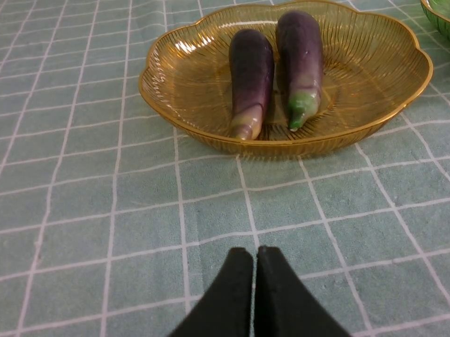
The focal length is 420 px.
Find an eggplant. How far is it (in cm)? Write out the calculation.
Location: (298, 28)
Edges: (285, 71), (323, 66)
Span in pixels = √((323 − 285)² + (71 − 66)²) = 38 px
True span ≈ 3.4 cm
Depth = focal length × true span ÷ span in pixels = 420 × 3.4 ÷ 38 = 37.6 cm
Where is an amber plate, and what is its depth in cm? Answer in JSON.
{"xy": [377, 63], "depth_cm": 40.4}
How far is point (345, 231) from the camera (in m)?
0.27
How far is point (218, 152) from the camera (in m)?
0.34
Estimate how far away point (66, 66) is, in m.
0.47
